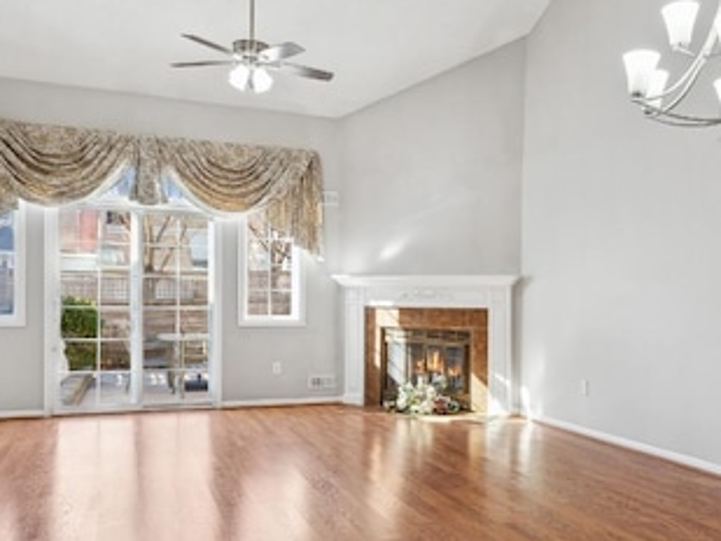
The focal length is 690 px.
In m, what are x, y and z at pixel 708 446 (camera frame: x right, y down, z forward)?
(2.25, 1.14, 4.20)

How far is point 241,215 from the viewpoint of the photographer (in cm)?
717

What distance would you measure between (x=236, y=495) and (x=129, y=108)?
4368 millimetres

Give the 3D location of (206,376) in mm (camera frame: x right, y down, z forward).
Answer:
(-1518, 1084, 7171)

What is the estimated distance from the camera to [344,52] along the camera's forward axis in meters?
6.39

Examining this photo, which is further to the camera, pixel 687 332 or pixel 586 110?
pixel 586 110

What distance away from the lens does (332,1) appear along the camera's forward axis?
18.8 feet

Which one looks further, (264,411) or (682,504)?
(264,411)

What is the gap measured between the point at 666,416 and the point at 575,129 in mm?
2417

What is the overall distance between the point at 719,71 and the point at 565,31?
1756 millimetres

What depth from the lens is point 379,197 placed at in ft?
23.7

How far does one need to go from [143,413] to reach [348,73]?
3782 mm

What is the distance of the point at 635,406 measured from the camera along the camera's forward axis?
4.81 meters

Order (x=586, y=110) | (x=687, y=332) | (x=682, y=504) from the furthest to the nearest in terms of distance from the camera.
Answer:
1. (x=586, y=110)
2. (x=687, y=332)
3. (x=682, y=504)

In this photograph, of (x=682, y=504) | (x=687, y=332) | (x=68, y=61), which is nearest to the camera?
(x=682, y=504)

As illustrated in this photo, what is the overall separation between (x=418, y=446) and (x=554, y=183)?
8.21 ft

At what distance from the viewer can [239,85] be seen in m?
4.75

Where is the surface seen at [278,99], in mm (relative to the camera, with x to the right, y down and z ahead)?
(-783, -1719, 7174)

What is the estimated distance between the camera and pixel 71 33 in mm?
6061

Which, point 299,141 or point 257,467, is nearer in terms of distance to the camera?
point 257,467

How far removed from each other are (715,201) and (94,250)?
17.8ft

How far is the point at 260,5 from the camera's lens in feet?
18.9

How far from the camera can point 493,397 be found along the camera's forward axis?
6329 mm
